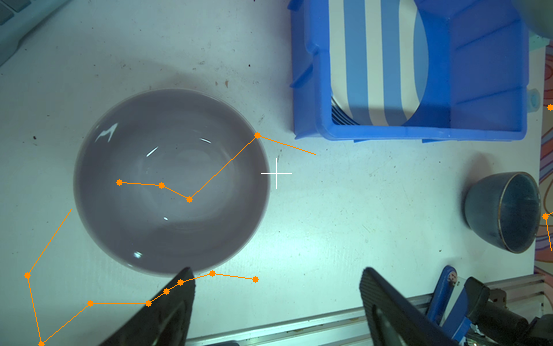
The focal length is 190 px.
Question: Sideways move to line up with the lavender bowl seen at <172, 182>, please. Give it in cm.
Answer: 12.1 centimetres left

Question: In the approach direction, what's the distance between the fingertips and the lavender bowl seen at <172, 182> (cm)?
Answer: 13.6 centimetres

